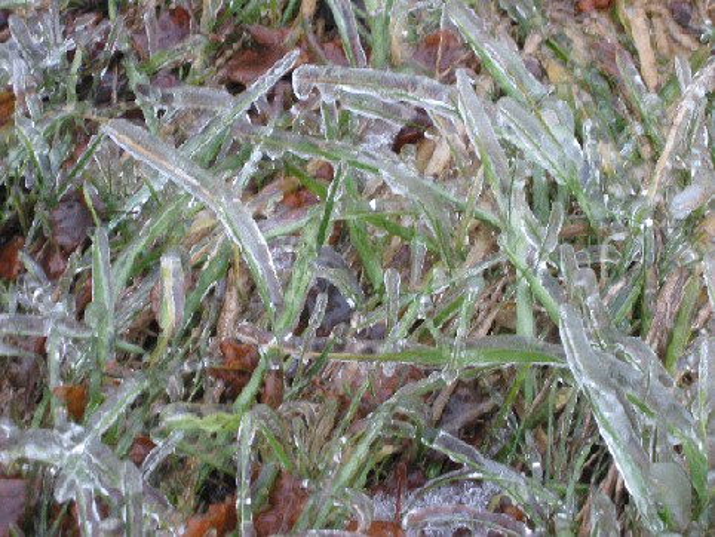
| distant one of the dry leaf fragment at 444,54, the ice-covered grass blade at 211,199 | the dry leaf fragment |
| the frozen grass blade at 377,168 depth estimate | 48.7 cm |
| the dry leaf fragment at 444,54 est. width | 2.3 cm |
